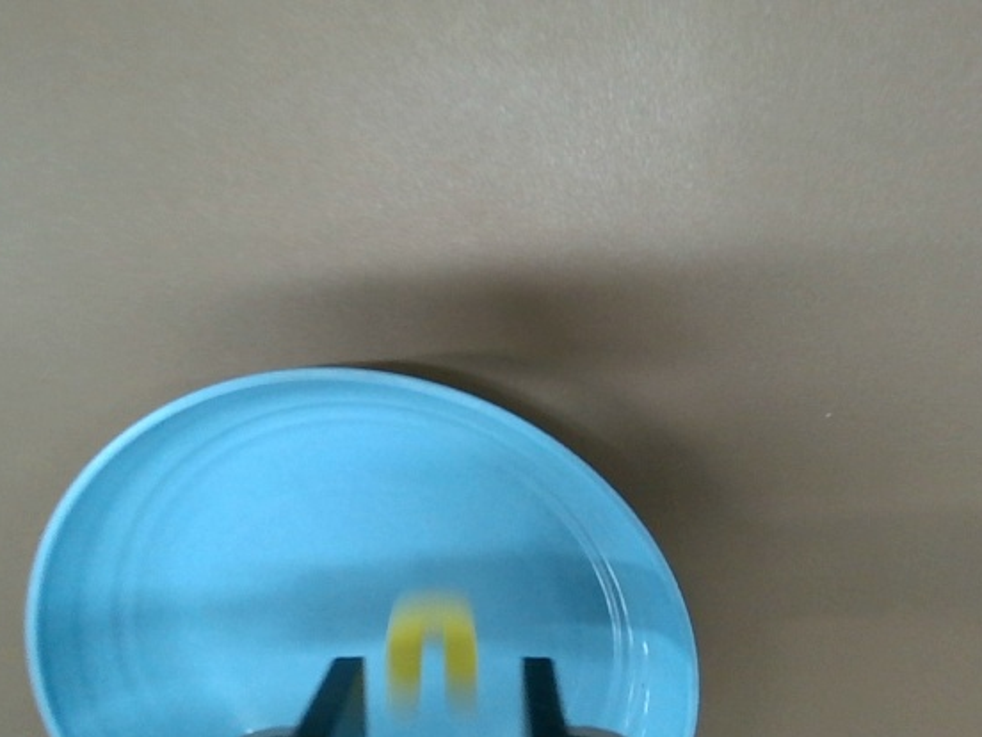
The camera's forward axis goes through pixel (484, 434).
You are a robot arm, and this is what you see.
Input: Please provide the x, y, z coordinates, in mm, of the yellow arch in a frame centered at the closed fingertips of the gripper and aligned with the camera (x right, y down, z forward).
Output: (-8, -6, 48)
